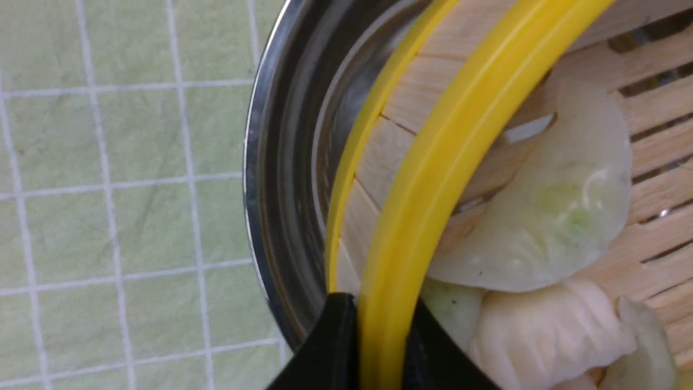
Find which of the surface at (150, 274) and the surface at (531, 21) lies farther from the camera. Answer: The surface at (150, 274)
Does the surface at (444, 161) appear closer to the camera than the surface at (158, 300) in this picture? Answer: Yes
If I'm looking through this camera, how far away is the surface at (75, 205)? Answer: 25.0 centimetres
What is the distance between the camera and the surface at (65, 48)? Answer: 24.0 centimetres
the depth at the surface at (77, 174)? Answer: 24.9 centimetres
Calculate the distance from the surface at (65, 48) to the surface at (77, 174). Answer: 6.1 centimetres
